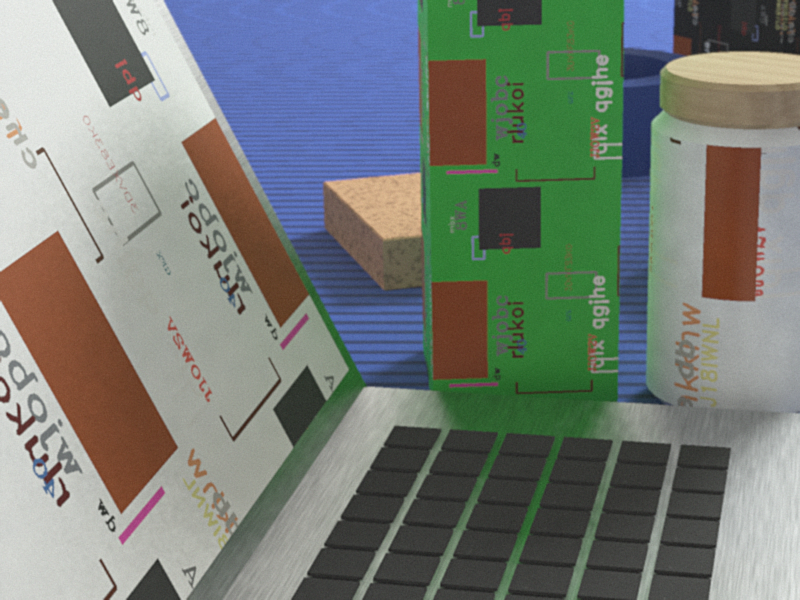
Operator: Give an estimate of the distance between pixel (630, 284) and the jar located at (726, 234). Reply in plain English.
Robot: They're about 18.2 cm apart.
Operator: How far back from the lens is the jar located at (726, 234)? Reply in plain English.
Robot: Roughly 63.5 cm.
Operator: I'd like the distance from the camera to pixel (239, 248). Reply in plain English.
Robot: It's roughly 62.1 cm from the lens.
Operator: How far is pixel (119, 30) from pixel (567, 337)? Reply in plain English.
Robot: Around 19.0 cm.
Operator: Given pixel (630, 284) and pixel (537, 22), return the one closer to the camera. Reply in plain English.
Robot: Pixel (537, 22) is nearer the lens.
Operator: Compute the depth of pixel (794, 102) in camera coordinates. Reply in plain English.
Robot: Estimated at 62.4 cm.
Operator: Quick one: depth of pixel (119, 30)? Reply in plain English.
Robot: It's 60.4 cm away.
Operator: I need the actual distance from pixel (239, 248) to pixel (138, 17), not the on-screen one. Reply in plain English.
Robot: I get 8.2 cm.
